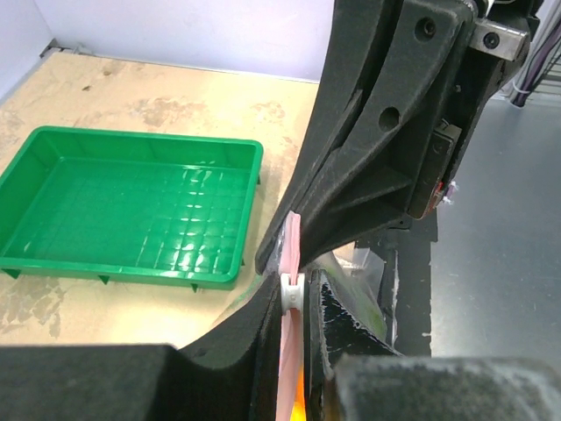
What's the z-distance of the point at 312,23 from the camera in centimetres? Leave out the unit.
74.1

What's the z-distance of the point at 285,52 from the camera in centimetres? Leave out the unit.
80.8

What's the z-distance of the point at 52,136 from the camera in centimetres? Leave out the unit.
64.9

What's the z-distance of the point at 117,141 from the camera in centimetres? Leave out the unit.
63.9

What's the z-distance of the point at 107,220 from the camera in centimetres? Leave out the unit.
60.5

